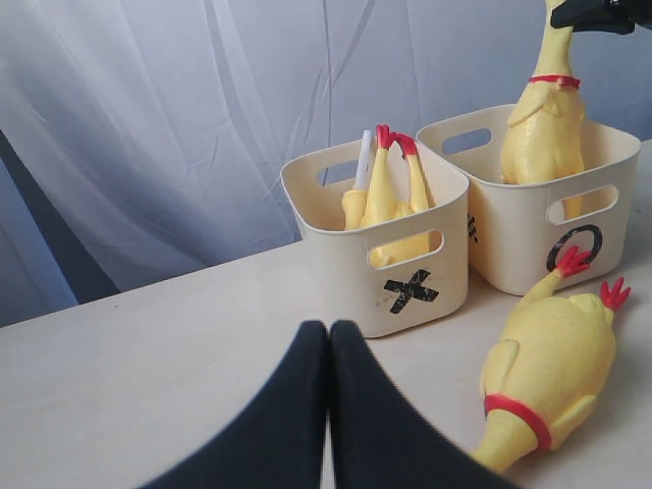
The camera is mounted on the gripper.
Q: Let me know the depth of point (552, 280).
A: 49.9 centimetres
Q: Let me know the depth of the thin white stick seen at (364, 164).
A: 67.3 centimetres
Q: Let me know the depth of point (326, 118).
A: 84.2 centimetres
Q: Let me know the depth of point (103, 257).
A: 102.5 centimetres
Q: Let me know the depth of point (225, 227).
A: 93.5 centimetres
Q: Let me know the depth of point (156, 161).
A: 85.3 centimetres
